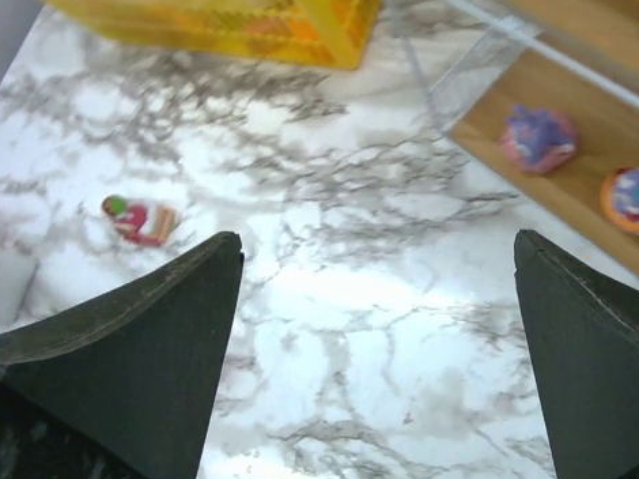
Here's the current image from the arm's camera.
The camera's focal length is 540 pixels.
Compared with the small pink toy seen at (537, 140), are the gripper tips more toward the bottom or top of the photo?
Bottom.
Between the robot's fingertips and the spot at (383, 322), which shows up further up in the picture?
The robot's fingertips.
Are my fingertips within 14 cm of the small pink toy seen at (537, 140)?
No.
